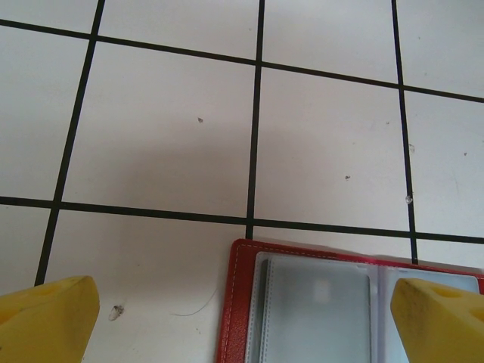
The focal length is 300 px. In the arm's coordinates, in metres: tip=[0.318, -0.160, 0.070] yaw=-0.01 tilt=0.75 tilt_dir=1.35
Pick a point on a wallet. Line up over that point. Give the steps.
Wallet: pixel (305, 305)
Spot straight below the gripper: (220, 281)
Gap right in the picture ≈ 0.045 m
Gap up in the picture ≈ -0.013 m
Picture right, in the arm's axes = (cos(yaw), sin(yaw)) = (cos(-0.01), sin(-0.01)) = (1.000, -0.010)
Picture up, in the arm's axes = (-sin(yaw), cos(yaw)) = (0.010, 1.000)
Move = gap right × picture right + gap up × picture up = 0.045 × (1.000, -0.010) + (-0.013) × (0.010, 1.000) = (0.045, -0.013) m
New position = tip + move = (0.318, -0.160) + (0.045, -0.013) = (0.363, -0.173) m
Length of the move = √(0.045² + (-0.013)²) = 0.047 m
Lined up to begin with (within 0.02 m)? 0.047 ≥ 0.02, so no
